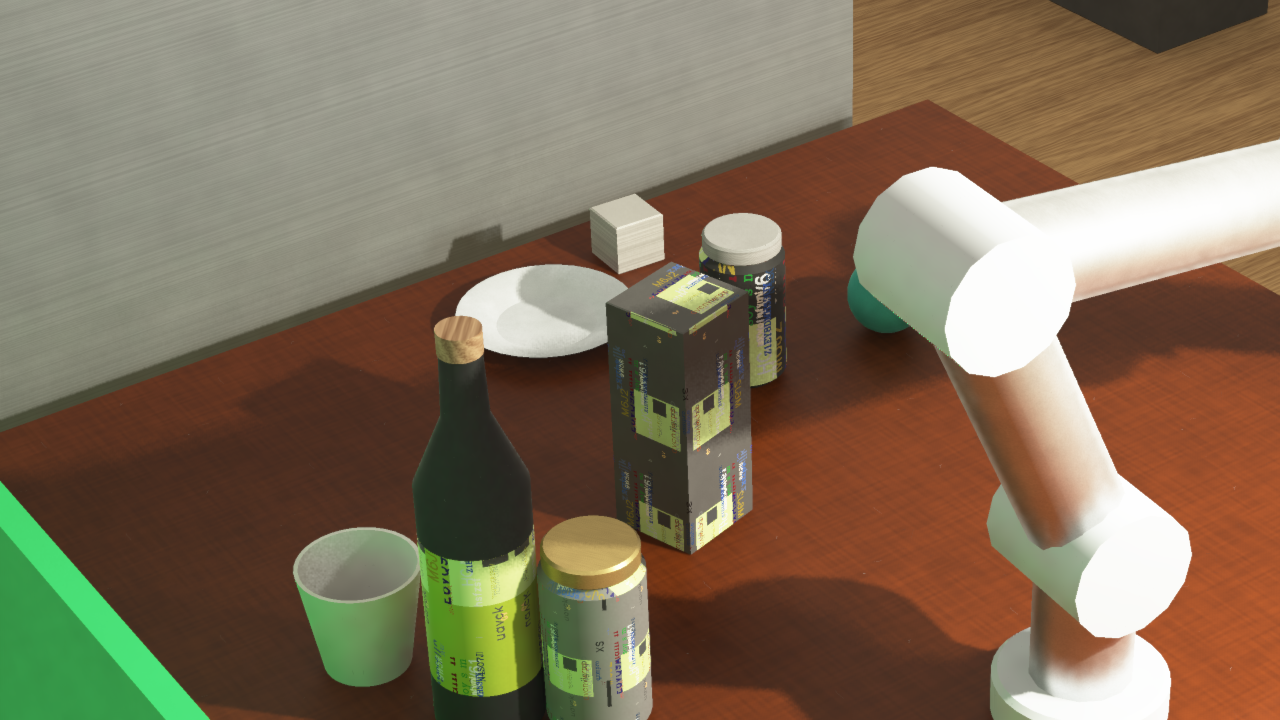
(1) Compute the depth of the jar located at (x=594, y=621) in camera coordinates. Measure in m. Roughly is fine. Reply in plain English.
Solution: Depth: 1.8 m.
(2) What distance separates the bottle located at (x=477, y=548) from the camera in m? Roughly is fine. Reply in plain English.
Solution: I'd say 1.8 m.
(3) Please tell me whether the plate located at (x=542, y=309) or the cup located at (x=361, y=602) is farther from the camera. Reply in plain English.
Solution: The plate is the farther one.
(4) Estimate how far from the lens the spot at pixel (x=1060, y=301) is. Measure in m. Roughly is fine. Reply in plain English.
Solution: 1.6 m, roughly.
